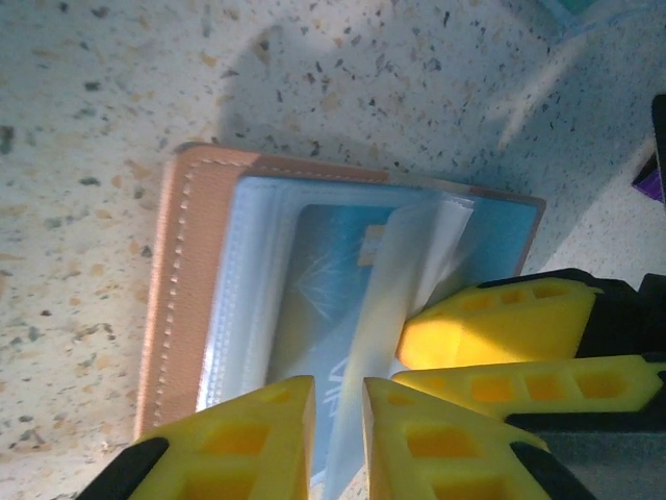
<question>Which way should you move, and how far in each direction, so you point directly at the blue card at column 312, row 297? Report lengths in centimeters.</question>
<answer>0.7 left; 1.5 up</answer>
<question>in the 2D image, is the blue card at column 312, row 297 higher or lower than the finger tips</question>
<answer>higher</answer>
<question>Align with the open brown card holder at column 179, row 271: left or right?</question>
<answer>left</answer>
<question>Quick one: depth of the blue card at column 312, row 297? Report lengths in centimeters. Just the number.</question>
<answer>10.3</answer>
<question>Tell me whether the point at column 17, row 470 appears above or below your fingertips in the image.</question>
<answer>below</answer>
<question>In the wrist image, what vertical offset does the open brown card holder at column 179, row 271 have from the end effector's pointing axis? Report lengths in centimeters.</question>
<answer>3.1 up</answer>
